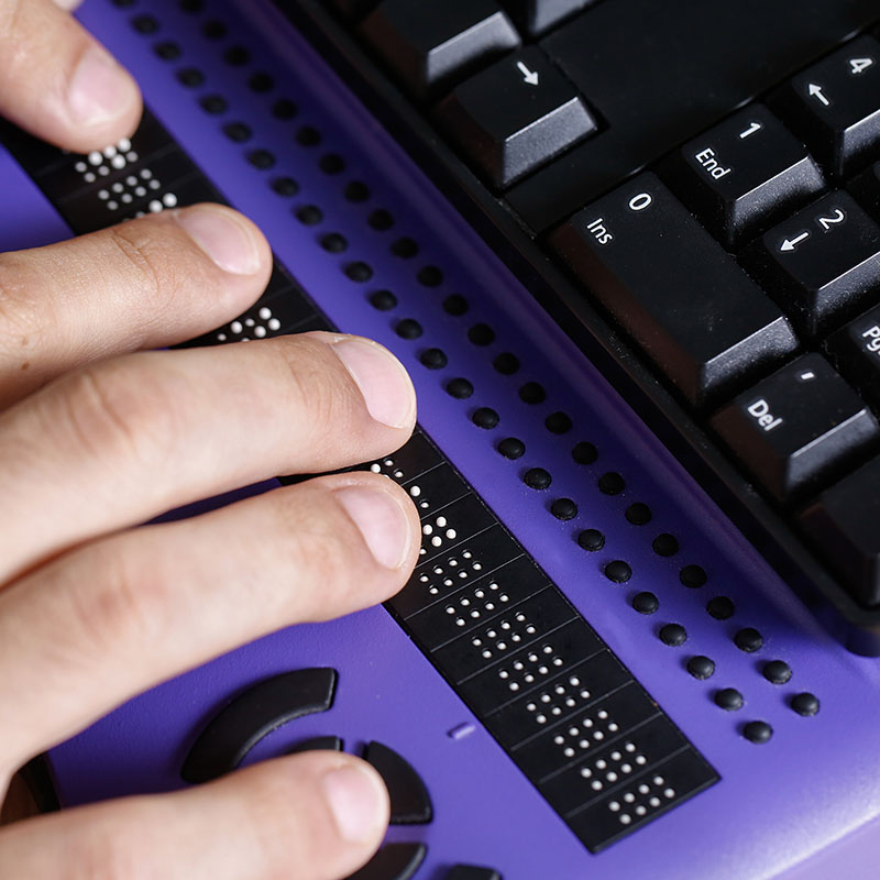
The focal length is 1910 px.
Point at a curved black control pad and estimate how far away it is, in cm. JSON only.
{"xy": [256, 719], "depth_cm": 23.0}
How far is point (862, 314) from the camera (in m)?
0.233
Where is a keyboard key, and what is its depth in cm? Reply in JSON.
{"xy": [674, 288], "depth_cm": 23.6}
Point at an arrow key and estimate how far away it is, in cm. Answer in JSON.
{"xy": [515, 117], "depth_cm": 24.7}
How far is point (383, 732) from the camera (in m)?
0.231
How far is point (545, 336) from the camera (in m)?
0.255
